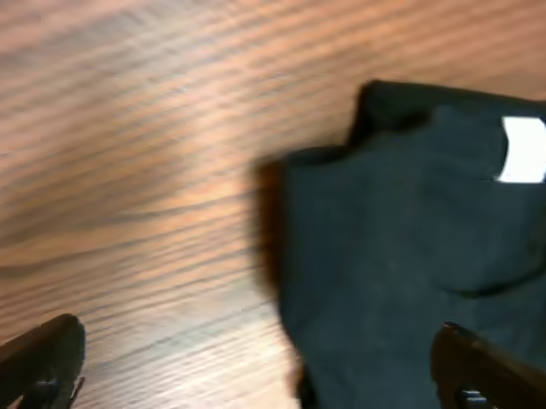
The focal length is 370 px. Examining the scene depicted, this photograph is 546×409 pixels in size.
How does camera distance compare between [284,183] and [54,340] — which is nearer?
[54,340]

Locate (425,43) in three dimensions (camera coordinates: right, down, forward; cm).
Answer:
(8.8, -9.2, 21.4)

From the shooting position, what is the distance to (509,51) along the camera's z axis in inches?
9.17

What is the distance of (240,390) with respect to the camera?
0.217 m

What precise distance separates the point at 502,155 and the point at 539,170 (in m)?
0.028

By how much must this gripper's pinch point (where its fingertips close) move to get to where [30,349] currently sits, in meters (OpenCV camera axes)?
(-0.045, -0.005, -0.023)

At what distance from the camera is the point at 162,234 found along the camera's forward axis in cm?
18.6

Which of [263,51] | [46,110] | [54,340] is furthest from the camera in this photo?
[263,51]

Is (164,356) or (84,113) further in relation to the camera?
(164,356)

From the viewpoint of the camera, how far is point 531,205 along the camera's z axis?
0.224 m

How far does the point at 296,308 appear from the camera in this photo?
188mm

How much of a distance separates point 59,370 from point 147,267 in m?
0.105

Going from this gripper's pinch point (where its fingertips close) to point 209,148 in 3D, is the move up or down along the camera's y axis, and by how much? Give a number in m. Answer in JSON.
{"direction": "up", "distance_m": 0.062}

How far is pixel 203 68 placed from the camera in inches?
7.00

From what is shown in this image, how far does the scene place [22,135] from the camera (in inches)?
6.25

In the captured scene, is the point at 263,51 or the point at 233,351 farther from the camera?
the point at 233,351

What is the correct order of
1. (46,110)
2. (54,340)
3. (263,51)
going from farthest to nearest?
1. (263,51)
2. (46,110)
3. (54,340)

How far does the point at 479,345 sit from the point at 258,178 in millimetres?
136

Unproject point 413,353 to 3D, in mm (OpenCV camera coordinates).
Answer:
(85, 90, 225)

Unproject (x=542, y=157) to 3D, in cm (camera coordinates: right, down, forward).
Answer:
(14.3, -2.5, 20.0)

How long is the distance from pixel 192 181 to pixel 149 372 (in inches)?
4.22

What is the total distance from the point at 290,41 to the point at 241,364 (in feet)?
0.593

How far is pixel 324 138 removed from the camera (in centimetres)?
20.4

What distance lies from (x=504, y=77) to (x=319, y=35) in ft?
0.423

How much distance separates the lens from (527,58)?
0.782 feet

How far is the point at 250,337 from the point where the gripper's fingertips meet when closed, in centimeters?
12.6

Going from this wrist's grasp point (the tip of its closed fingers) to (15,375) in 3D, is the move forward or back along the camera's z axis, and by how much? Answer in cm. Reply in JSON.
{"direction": "back", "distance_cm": 2.8}
